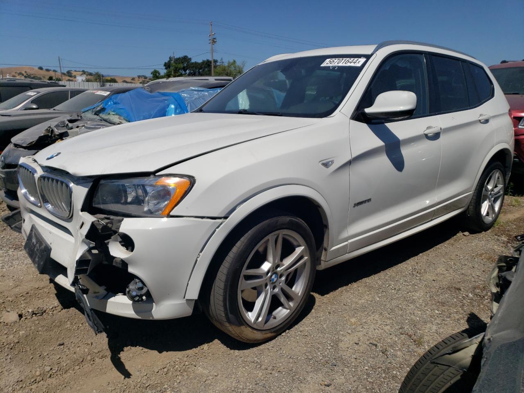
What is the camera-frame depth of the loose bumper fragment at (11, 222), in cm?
321.9
